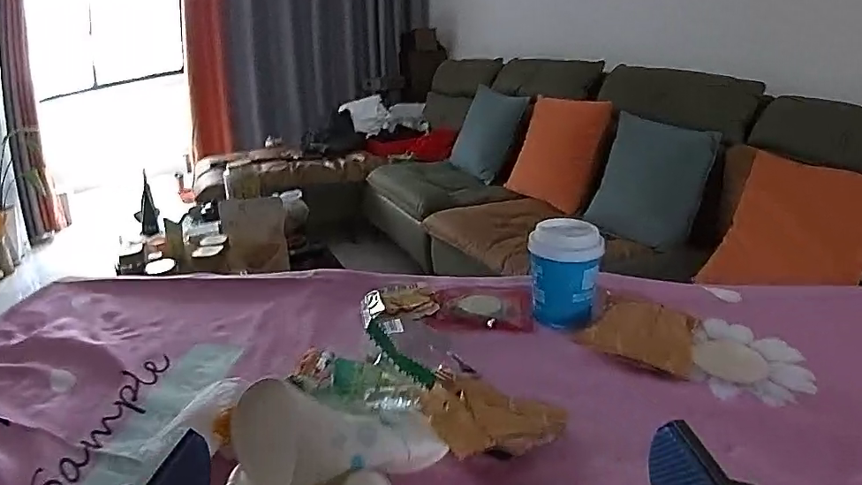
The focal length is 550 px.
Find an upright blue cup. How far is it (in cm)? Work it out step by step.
Position in the image: (563, 274)
Edges: (552, 329), (571, 217)
Span in the image = √((571 − 552)² + (329 − 217)²) = 114 px
Real span ≈ 8.9 cm
Distance = focal length × real span ÷ span in the image = 550 × 8.9 ÷ 114 = 42.9 cm
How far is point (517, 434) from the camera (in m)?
0.29
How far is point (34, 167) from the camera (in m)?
2.96
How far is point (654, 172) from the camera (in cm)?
147.4
